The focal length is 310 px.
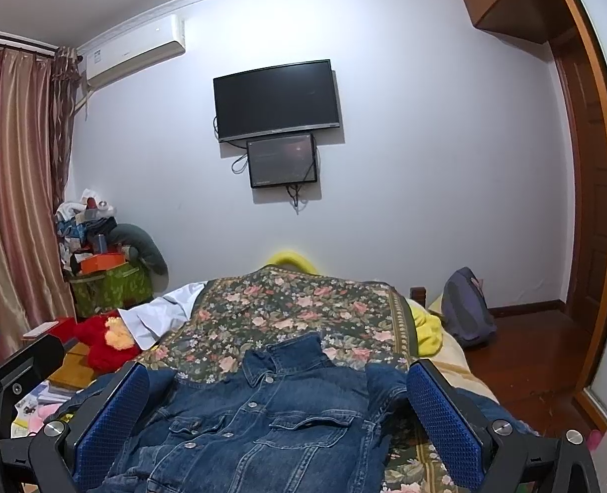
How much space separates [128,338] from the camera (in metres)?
0.818

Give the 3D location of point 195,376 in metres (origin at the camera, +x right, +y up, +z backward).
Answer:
(-0.268, -0.324, -0.685)

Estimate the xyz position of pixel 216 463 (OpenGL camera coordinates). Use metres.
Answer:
(-0.102, -0.264, -0.293)

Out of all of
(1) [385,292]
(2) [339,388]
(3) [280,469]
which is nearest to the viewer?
(3) [280,469]

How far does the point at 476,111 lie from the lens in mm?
1632

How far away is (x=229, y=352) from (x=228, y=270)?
129.1 cm

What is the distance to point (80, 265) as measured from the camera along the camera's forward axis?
1.566m

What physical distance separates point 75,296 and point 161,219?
2.702 feet

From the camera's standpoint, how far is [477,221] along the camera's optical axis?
176.9 cm

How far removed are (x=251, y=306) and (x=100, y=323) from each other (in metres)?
0.534

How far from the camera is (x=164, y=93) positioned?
5.895ft

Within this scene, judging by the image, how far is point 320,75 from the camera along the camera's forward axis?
1.640 meters

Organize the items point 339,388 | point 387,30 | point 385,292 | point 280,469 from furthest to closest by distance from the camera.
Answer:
point 387,30
point 385,292
point 339,388
point 280,469

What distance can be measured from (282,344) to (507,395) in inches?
47.73

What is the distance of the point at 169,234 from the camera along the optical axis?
1.979 m

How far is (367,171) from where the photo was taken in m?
1.791

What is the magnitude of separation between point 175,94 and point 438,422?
7.331 feet

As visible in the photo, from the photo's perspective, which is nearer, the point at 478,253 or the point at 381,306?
the point at 381,306

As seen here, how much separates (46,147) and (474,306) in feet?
10.174

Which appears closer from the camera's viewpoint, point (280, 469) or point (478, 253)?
point (280, 469)

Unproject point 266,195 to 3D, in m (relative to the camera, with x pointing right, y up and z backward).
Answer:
(-0.227, 0.320, -1.881)

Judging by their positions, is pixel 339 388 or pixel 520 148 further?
pixel 520 148

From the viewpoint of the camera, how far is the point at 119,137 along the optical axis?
1879 mm
